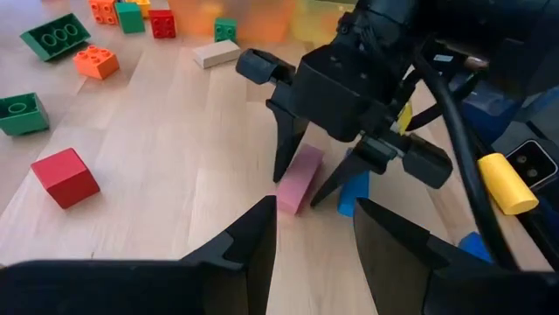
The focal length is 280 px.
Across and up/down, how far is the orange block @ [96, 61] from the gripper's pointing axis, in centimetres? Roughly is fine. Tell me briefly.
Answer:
It's 22 cm to the left and 5 cm up.
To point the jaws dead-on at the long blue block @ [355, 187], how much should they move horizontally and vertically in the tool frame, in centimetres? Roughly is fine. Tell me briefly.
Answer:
Move 6 cm to the right and 6 cm down.
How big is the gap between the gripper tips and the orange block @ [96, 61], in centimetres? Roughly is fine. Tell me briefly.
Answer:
It's 33 cm.
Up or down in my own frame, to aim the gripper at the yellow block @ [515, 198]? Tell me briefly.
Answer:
Shift down.
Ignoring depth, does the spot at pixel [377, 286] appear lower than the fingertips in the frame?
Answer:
Yes.
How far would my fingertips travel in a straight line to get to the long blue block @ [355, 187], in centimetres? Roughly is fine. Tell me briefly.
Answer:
Estimated at 17 cm.
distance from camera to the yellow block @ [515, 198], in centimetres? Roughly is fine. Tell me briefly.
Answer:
Estimated at 28 cm.
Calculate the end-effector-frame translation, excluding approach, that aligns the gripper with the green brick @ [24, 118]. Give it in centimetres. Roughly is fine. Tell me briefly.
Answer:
Slide 25 cm to the left and 0 cm up.
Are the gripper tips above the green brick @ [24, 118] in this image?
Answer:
No.
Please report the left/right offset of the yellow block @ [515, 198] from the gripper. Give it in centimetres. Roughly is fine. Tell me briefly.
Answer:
Probably 22 cm to the right.
